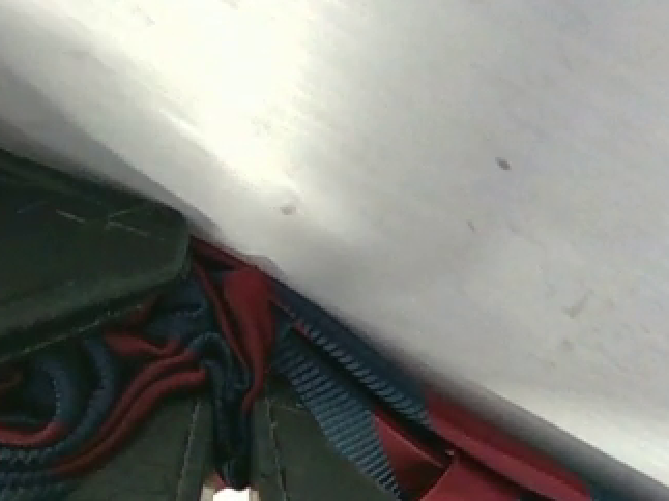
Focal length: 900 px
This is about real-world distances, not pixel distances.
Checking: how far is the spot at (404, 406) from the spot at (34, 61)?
0.077 m
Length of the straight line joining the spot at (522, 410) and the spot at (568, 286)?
0.037 m
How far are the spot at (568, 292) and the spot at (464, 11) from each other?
0.044 m
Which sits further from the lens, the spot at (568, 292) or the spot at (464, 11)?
The spot at (568, 292)
